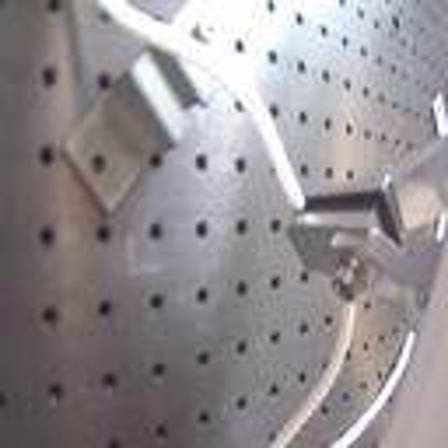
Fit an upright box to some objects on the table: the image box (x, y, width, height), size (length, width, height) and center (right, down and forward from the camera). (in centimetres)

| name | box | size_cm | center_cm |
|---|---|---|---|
| silver metal bracket | [63, 49, 154, 165] | [5.2, 2.9, 2.8] | [-3.4, -3.0, 14.1] |

